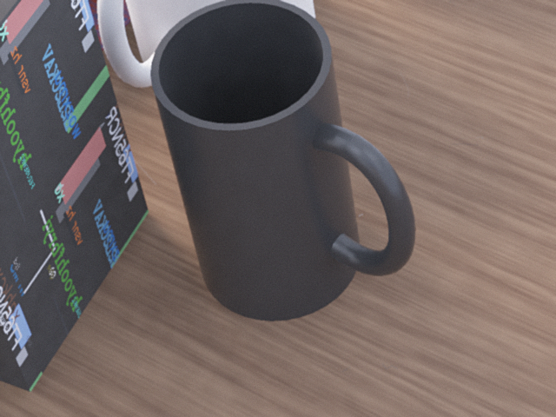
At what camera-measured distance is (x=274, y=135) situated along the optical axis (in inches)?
24.18

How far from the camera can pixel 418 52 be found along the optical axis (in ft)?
2.554

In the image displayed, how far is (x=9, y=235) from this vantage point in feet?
2.103

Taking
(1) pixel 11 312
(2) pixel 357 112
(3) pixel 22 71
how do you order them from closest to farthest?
1. (3) pixel 22 71
2. (1) pixel 11 312
3. (2) pixel 357 112

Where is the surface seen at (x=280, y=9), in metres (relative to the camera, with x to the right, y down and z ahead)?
(0.001, -0.072, 0.646)

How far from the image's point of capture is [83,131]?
670mm

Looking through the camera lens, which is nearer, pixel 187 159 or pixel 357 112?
pixel 187 159

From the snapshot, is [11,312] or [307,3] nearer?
[11,312]

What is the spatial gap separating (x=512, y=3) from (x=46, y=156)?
247 millimetres

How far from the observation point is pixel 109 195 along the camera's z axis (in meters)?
0.703

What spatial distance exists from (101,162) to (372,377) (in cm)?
13.4

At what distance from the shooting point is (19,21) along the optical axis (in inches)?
23.89

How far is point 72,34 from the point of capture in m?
0.642

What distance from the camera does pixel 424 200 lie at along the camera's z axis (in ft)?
2.381

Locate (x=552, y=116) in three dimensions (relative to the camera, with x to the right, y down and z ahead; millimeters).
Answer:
(116, -39, 745)

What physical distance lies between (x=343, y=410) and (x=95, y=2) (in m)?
0.257

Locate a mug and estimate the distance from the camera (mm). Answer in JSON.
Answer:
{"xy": [274, 167], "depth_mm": 626}

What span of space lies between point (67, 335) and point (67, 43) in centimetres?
12.8
